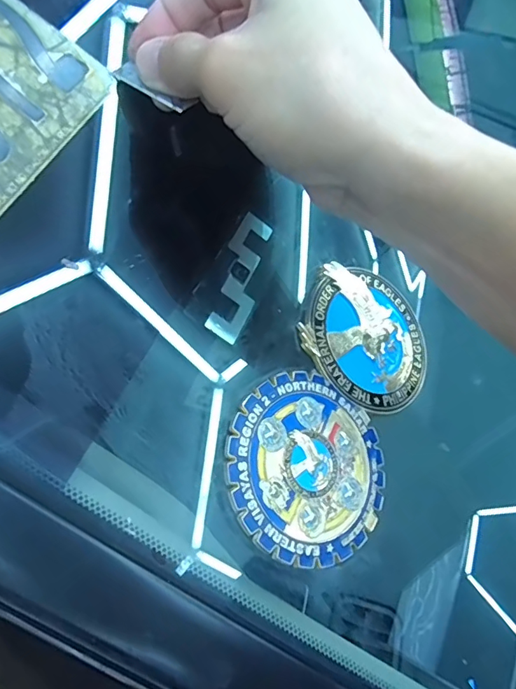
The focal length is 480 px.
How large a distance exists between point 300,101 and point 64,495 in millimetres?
141

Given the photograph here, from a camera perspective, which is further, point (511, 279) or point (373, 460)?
point (373, 460)

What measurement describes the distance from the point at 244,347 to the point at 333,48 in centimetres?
10.6

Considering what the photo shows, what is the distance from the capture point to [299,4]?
0.15 m

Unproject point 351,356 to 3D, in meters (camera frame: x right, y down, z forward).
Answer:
(0.042, 0.005, 0.215)

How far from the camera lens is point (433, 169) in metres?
0.14

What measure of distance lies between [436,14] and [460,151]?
1.37m

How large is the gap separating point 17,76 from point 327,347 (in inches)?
6.32

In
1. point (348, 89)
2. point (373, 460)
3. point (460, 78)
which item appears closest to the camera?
point (348, 89)

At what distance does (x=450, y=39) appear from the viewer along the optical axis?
131.2 centimetres

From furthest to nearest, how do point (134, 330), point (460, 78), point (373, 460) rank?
1. point (460, 78)
2. point (373, 460)
3. point (134, 330)

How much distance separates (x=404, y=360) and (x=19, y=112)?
192mm

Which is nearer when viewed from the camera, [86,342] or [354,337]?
[86,342]

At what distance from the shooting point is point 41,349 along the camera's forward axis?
154 mm

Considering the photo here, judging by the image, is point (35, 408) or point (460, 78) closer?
point (35, 408)

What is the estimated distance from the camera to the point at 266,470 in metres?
0.18

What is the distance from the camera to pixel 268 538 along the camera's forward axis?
0.552 feet

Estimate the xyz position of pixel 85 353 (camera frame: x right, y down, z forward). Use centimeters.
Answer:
(-5.8, 0.3, 16.0)

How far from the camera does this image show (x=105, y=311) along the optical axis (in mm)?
168

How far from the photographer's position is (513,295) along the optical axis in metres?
0.17

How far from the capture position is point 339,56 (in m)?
0.14

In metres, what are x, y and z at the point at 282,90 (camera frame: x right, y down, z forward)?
(0.008, -0.078, 0.148)

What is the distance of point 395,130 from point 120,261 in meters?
0.10
